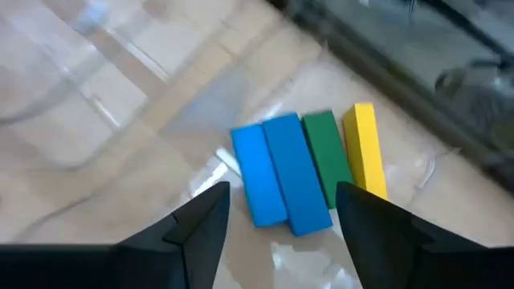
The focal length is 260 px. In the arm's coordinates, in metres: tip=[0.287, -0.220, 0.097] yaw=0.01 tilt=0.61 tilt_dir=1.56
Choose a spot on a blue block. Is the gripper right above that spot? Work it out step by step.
Blue block: at (302, 193)
Spot straight below the gripper: (272, 199)
Gap right in the picture ≈ 0.021 m
Gap up in the picture ≈ 0.005 m
Picture right, in the arm's axes = (cos(yaw), sin(yaw)) = (cos(0.01), sin(0.01)) = (1.000, 0.010)
Picture up, in the arm's axes = (-sin(yaw), cos(yaw)) = (-0.010, 1.000)
Move = gap right · picture right + gap up · picture up = 0.021 · (1.000, 0.010) + 0.005 · (-0.010, 1.000) = (0.021, 0.005) m
Goal = tip + move = (0.287, -0.220) + (0.021, 0.005) = (0.308, -0.215) m
Length of the move = √(0.021² + 0.005²) = 0.022 m
Lined up (within 0.02 m)? 0.022 ≥ 0.02, so no
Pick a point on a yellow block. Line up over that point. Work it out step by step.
Yellow block: at (359, 123)
Spot straight below the gripper: (272, 199)
Gap right in the picture ≈ 0.067 m
Gap up in the picture ≈ 0.057 m
Picture right, in the arm's axes = (cos(yaw), sin(yaw)) = (cos(0.01), sin(0.01)) = (1.000, 0.010)
Picture up, in the arm's axes = (-sin(yaw), cos(yaw)) = (-0.010, 1.000)
Move = gap right · picture right + gap up · picture up = 0.067 · (1.000, 0.010) + 0.057 · (-0.010, 1.000) = (0.066, 0.058) m
Goal = tip + move = (0.287, -0.220) + (0.066, 0.058) = (0.353, -0.162) m
Length of the move = √(0.066² + 0.058²) = 0.088 m
Already lined up (within 0.02 m)? 0.088 ≥ 0.02, so no
